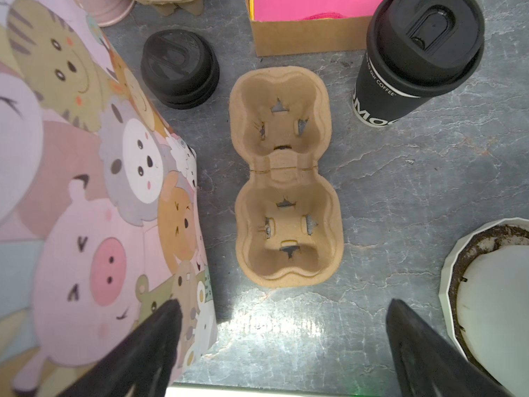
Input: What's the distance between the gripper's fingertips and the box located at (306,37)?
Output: around 28.1 cm
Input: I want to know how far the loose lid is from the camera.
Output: around 27.6 cm
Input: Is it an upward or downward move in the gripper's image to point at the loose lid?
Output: up
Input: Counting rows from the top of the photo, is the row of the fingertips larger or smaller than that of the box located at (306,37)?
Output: larger
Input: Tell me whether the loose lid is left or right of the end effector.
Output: left
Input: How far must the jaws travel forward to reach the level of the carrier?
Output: around 16.1 cm
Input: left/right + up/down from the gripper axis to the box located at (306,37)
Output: right: 2.7 cm and up: 10.4 cm
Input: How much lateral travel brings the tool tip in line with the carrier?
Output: right: 0.3 cm
